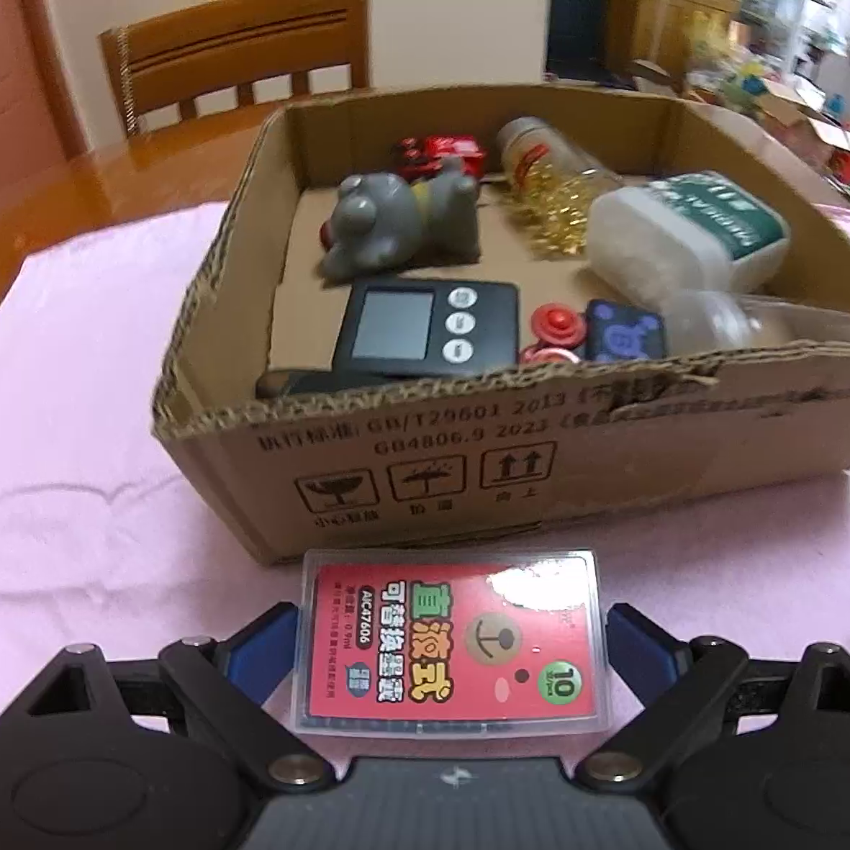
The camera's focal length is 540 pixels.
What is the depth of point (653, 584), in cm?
17.0
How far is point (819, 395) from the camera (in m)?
0.13
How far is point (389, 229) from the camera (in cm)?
20.5
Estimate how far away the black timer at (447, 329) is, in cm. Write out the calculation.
True span ≈ 6.7 cm
Opposite edges: (342, 325), (518, 333)
Apparent span = sqrt((518 - 342)^2 + (333 - 325)^2) = 176 px
Distance = focal length * true span / apparent span = 540 * 6.7 / 176 = 20.6 cm
